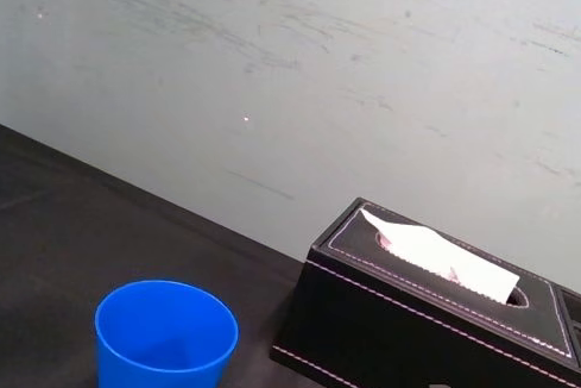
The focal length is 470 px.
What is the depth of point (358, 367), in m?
0.313
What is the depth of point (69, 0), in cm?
74.5
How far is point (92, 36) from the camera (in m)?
0.753
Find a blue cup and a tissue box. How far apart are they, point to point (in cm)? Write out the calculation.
Blue cup: pixel (168, 336), depth ≈ 25.1 cm
Tissue box: pixel (548, 368), depth ≈ 26.8 cm
Offset in the image plane ≈ 21.5 cm
Depth offset = 26.8 − 25.1 = 1.7 cm
Total distance = √(offset in the image plane² + depth offset²) = √(21.5² + 1.7²) = 21.6 cm
